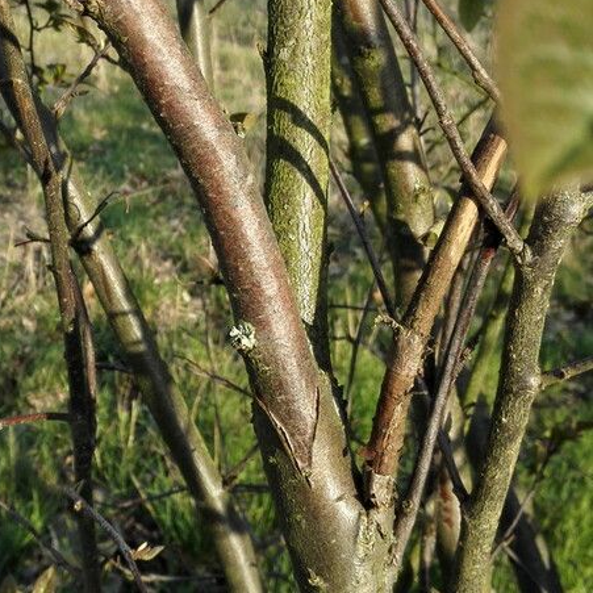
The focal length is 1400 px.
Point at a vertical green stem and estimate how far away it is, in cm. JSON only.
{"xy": [516, 384], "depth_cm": 114.3}
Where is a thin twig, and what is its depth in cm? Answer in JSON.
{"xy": [445, 389], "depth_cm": 111.3}
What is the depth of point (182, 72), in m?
1.022
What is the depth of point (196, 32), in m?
1.458
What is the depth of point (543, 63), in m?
0.603
